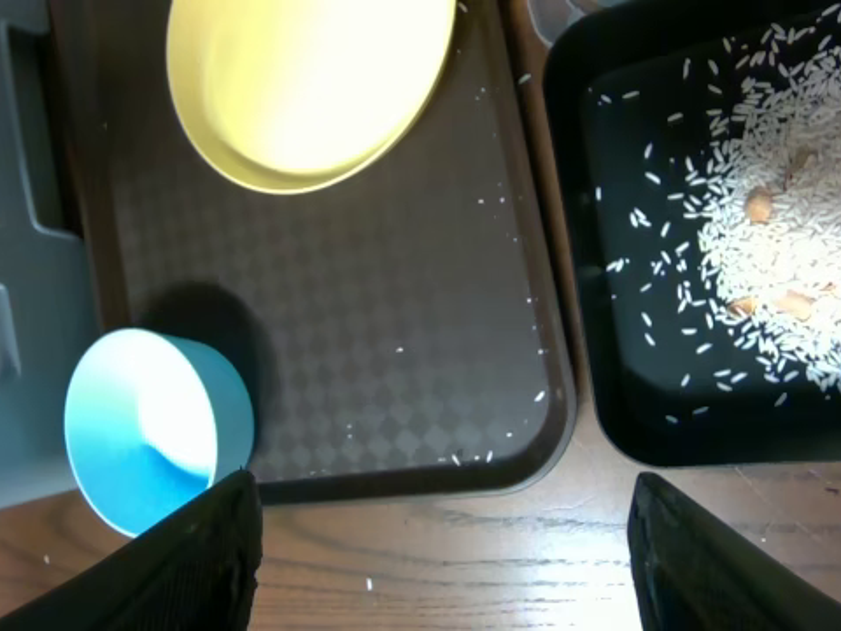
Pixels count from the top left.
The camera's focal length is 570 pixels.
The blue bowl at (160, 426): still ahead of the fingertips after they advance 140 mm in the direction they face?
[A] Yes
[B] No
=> [A]
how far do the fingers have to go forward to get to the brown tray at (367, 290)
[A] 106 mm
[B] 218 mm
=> [B]
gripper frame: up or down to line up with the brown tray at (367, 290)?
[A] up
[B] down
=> [B]
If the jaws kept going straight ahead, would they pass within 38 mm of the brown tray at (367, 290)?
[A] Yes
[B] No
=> [B]
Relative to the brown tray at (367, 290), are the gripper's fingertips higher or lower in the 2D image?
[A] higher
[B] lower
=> [B]
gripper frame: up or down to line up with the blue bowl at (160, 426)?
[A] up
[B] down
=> [B]
